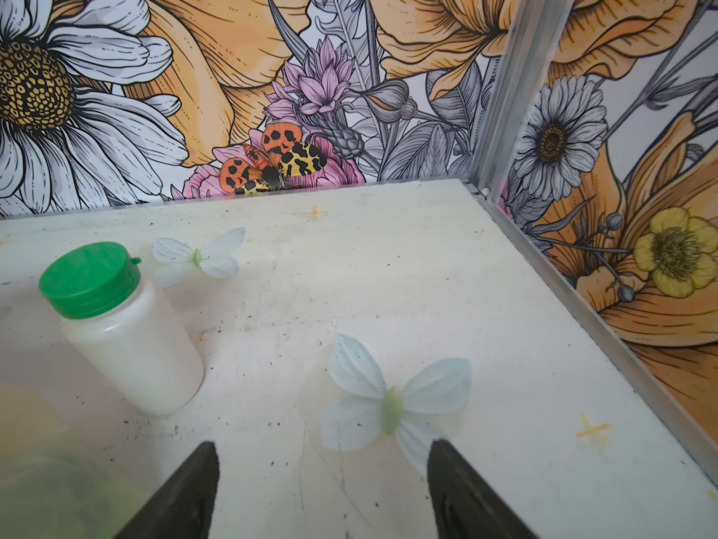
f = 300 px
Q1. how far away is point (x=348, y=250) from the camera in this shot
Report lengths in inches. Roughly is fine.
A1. 13 inches.

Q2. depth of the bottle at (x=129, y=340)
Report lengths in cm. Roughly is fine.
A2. 14 centimeters.

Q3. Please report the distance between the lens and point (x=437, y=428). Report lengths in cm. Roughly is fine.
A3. 20 centimeters.

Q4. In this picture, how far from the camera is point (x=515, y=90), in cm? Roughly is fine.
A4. 41 centimeters.

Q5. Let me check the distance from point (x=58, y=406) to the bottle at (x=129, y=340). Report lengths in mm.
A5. 118 millimeters.

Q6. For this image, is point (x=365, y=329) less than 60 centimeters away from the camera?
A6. Yep.

